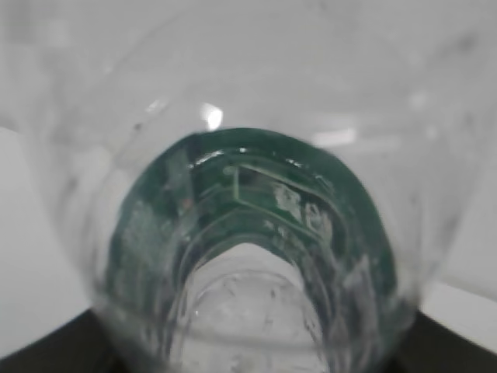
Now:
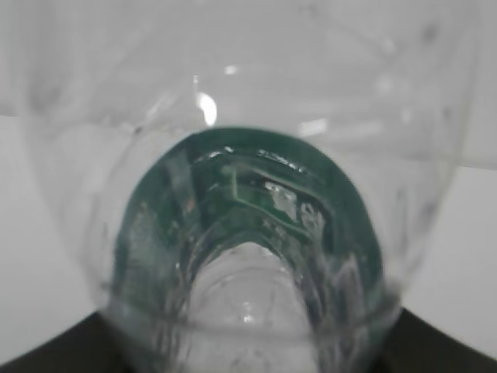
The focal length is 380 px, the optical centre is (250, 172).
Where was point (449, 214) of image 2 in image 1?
out of view
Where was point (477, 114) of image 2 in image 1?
out of view
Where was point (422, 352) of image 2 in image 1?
on the gripper
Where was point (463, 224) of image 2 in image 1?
out of view
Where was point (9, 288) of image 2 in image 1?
hidden
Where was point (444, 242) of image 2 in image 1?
out of view
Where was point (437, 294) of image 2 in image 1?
out of view
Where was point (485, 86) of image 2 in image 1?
out of view
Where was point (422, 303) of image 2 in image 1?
out of view
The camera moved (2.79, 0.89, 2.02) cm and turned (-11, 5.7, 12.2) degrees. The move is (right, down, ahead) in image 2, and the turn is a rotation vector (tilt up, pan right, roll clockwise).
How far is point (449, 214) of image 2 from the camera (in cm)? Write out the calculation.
Same point in image 1: out of view, so can't triangulate
Estimated depth: about 34.1 cm
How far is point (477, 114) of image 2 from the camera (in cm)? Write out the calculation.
Same point in image 1: out of view, so can't triangulate
Estimated depth: about 40.8 cm
